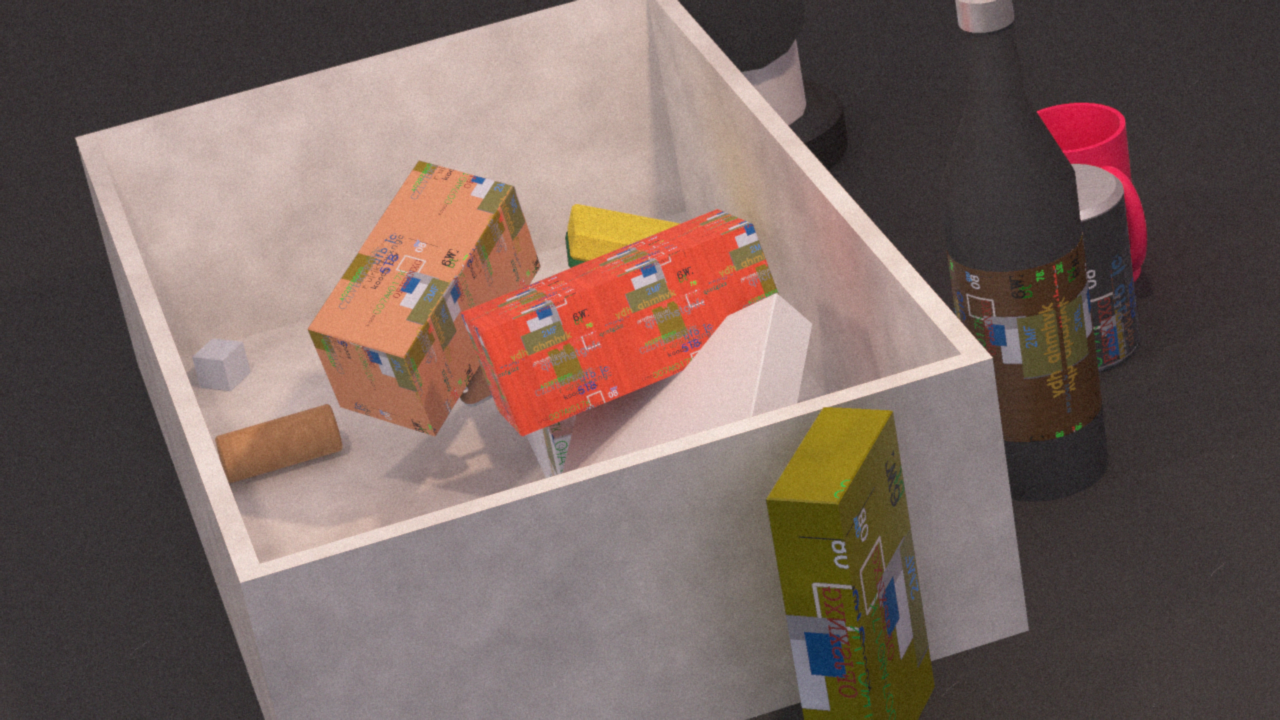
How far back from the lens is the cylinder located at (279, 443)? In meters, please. roughly 2.06 metres
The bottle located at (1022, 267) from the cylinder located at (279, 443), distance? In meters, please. roughly 0.50 metres
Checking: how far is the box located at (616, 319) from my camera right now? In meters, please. roughly 1.83 metres
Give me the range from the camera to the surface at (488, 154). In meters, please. roughly 2.23 metres
